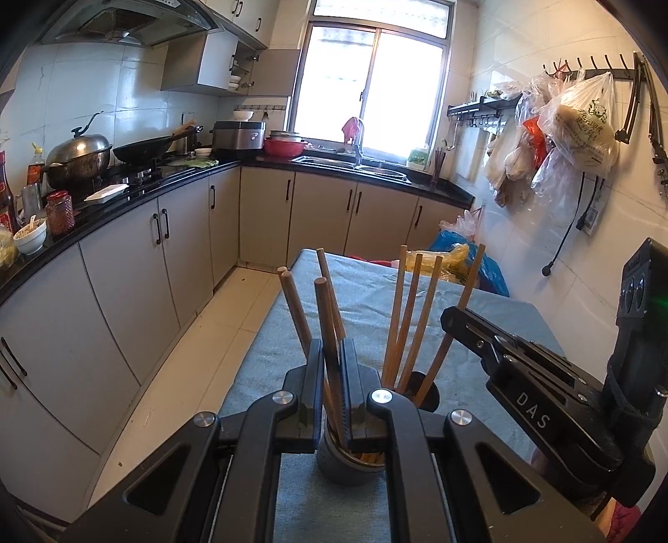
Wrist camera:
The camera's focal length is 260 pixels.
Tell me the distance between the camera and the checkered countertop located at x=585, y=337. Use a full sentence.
I don't see any checkered countertop in this image.
Checking: how far is the dark brown chopstick located at x=327, y=330 from my camera right now? Use a full sentence.
The depth at the dark brown chopstick located at x=327, y=330 is 4 inches.
